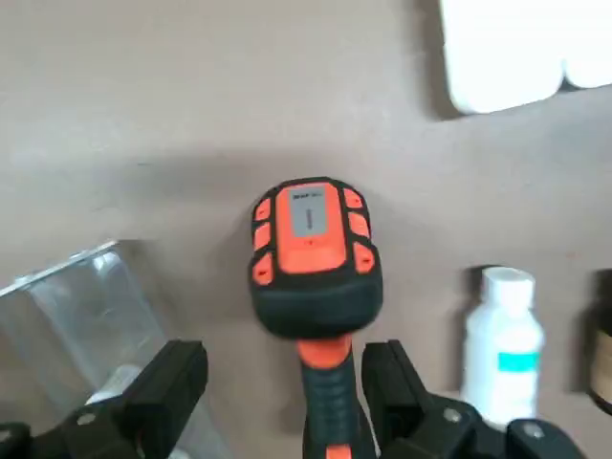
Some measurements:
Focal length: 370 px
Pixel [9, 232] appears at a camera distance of 10 inches.
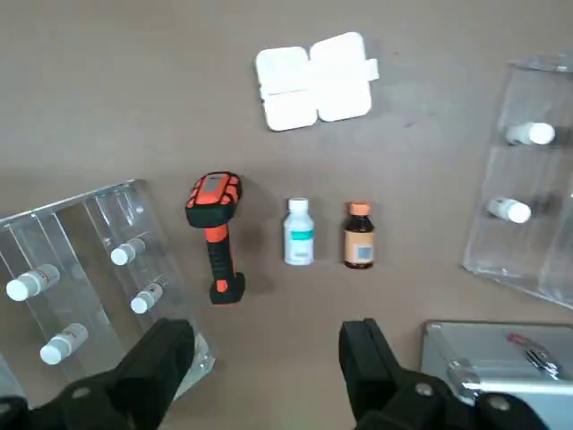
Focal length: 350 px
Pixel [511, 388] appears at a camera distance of 17 inches.
